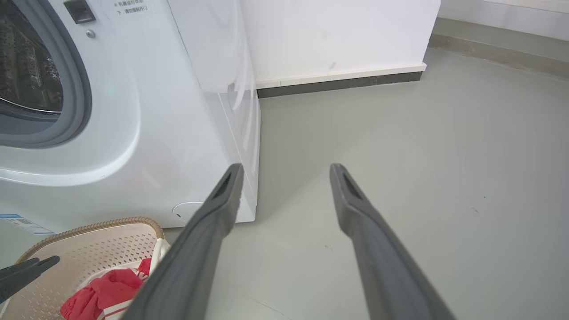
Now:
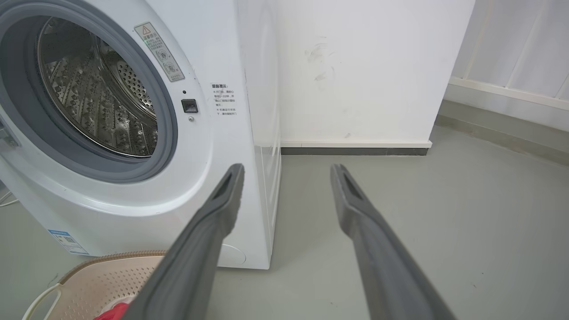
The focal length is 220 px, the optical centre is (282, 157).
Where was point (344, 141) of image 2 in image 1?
[328, 72]
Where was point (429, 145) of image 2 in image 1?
[423, 67]
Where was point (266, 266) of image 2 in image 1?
[252, 218]
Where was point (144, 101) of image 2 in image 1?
hidden
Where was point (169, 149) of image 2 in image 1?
[81, 92]
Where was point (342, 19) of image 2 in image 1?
out of view
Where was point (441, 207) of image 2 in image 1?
[438, 134]
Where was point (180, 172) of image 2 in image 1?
[110, 121]
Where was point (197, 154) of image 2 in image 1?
[120, 90]
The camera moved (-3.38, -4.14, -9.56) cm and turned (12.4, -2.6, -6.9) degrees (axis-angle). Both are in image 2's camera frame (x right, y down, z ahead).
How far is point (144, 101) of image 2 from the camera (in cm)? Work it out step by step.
Match in image 1: hidden, so can't triangulate
Depth by eye ≈ 77.5 cm
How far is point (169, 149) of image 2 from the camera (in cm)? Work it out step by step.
Match in image 1: (81, 92)
Lens distortion: too large to triangulate
Depth by eye ≈ 39.7 cm
